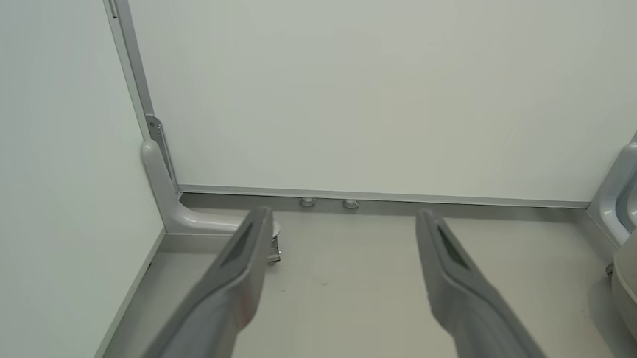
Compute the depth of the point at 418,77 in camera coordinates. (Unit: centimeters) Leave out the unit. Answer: 62.7
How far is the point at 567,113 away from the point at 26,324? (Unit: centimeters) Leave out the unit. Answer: 84.6
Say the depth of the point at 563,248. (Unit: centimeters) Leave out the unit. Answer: 72.4
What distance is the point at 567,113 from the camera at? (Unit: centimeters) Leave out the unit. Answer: 66.0
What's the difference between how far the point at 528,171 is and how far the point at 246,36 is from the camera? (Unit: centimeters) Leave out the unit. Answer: 14.5
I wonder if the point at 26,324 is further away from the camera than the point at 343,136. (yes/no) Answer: No
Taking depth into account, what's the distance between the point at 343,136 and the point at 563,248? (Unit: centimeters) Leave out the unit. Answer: 51.6
